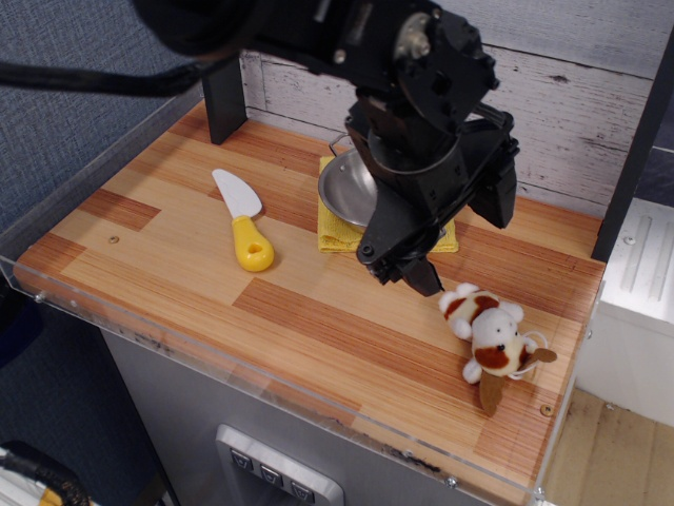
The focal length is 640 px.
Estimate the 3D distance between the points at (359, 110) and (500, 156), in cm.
8.0
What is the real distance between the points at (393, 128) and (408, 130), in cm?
1.0
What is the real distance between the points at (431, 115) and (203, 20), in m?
0.108
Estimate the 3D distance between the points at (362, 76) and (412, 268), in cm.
13.4
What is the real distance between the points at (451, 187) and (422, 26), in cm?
10.4
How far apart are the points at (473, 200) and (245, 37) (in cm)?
24.1
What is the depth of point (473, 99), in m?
0.249
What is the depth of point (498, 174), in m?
0.321
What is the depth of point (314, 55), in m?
0.191
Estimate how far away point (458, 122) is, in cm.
25.0
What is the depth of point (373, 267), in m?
0.315
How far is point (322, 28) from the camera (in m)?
0.182
